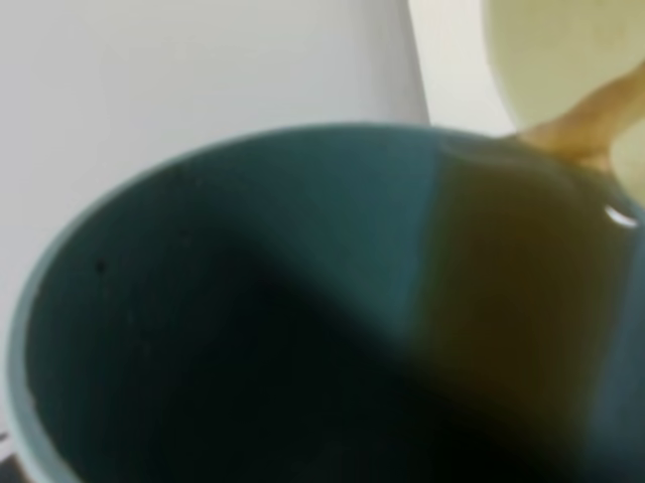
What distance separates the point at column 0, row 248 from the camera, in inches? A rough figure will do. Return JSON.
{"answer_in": 11}
